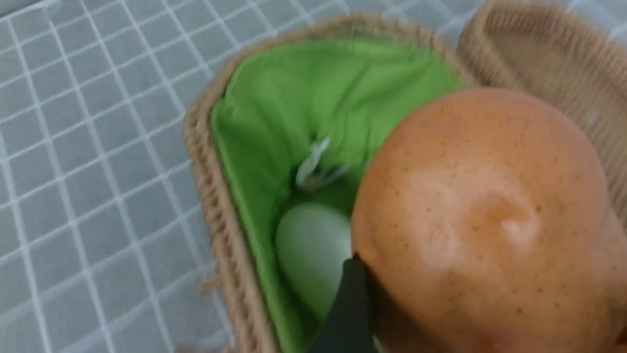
### how far away is the surface at (194, 15) from the camera in this shot
Somewhere near 487mm.

### Give the depth of the surface at (556, 35) relative to the camera.
Maybe 371mm.

### Tell me the distance from the viewpoint to the surface at (371, 141).
I'd say 327mm.

### What depth would a depth sensor at the camera report for the surface at (473, 183)?
The depth is 95mm.

### Which is closer to where the photo was taken from, the surface at (111, 260) or the surface at (542, 295)?
The surface at (542, 295) is closest.

### What's the straight distance from the surface at (556, 35) over to the surface at (473, 183)?
The distance is about 343mm.

### The surface at (368, 261) from the surface at (371, 141), distance?
Somewhere around 226mm.

### Estimate depth: the surface at (368, 261).
The depth is 108mm.

